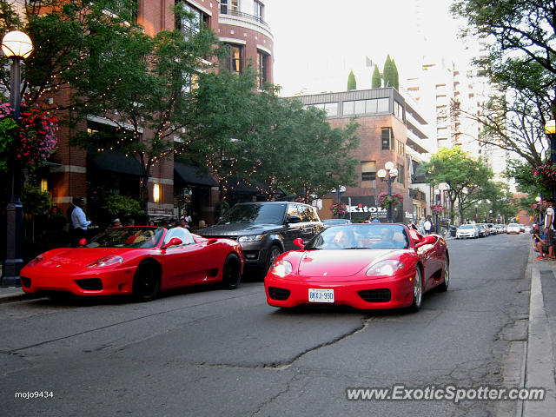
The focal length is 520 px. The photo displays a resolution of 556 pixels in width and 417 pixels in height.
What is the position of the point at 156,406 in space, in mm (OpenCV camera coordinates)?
(-869, 1417, 3758)

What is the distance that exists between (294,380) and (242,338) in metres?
1.73

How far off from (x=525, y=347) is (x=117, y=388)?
13.3 feet

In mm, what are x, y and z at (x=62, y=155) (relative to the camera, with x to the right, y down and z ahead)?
(-8733, -2170, 21281)

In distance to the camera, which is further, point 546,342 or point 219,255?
point 219,255

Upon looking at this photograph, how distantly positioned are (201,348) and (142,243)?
4.30 metres

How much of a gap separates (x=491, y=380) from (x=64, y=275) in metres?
6.37

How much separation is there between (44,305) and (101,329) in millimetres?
2688

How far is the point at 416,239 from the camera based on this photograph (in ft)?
28.3

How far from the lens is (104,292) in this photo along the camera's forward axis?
823 cm

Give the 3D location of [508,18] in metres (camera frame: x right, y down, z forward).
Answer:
(6.69, -5.51, 15.20)

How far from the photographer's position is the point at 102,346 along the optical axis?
5.71 m

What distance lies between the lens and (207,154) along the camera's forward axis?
2161cm

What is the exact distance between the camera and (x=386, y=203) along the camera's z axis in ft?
116

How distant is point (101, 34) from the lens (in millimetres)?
14648

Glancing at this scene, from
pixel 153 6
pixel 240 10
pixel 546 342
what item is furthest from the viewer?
pixel 240 10

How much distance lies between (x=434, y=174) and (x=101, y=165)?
55385 millimetres

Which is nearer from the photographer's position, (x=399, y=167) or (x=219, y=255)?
(x=219, y=255)

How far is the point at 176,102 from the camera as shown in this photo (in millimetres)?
18172

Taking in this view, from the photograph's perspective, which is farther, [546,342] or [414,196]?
[414,196]

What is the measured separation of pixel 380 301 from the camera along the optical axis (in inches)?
268

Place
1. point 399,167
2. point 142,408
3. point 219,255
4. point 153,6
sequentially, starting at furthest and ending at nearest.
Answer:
point 399,167 → point 153,6 → point 219,255 → point 142,408

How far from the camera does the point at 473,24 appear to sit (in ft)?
52.5
